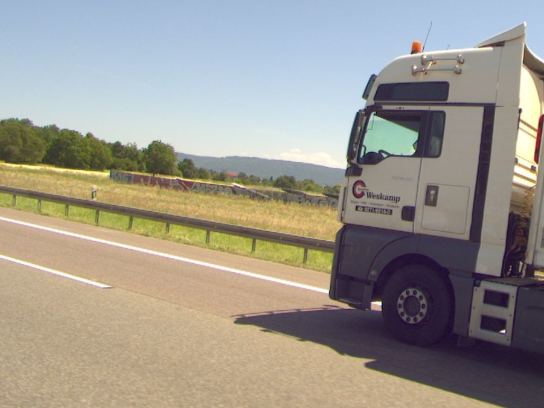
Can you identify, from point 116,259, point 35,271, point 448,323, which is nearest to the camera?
point 448,323

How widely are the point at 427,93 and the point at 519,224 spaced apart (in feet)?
6.77

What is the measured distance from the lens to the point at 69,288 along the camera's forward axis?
351 inches

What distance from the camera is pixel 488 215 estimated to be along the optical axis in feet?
21.8

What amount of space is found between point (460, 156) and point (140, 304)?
4.47 m

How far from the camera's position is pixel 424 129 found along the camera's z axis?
23.8 ft

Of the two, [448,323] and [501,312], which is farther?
[448,323]

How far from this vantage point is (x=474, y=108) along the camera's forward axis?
22.7 feet

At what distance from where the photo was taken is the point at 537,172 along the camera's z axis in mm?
6284

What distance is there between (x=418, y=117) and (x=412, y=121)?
194 millimetres

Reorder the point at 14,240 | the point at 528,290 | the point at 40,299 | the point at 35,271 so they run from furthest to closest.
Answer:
the point at 14,240, the point at 35,271, the point at 40,299, the point at 528,290

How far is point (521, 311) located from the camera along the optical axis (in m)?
6.20

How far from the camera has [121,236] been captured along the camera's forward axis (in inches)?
742

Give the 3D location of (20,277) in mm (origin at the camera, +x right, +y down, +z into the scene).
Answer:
(-3510, 1021, 9502)

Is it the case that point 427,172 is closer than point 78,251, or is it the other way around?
point 427,172

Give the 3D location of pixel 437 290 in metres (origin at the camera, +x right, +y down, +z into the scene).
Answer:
(2.12, 1.06, 7.40)

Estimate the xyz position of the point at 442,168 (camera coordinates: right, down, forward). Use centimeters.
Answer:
(209, -43, 709)

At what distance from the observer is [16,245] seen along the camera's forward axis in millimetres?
13476

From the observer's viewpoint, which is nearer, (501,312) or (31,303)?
(501,312)

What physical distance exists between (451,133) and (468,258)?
1520mm

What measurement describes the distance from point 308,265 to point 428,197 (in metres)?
9.03

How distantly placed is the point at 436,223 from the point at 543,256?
55.5 inches

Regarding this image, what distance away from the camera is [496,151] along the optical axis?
6632 millimetres
